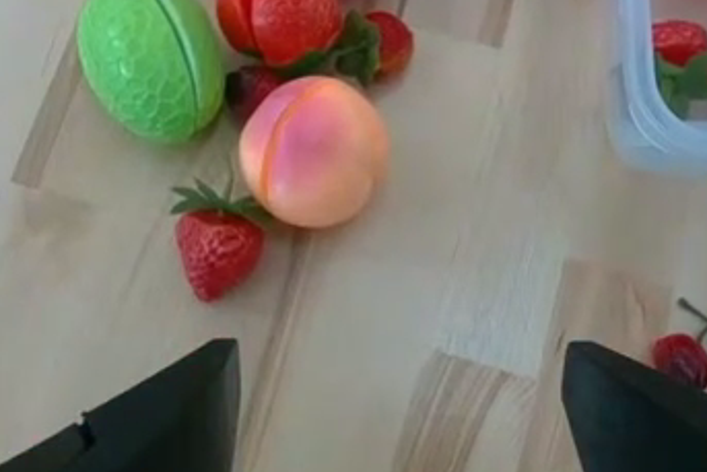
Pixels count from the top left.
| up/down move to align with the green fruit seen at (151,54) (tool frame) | 41mm up |
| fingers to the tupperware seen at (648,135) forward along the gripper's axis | 112mm |
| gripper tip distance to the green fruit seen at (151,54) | 171mm |
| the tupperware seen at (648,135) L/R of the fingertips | right |
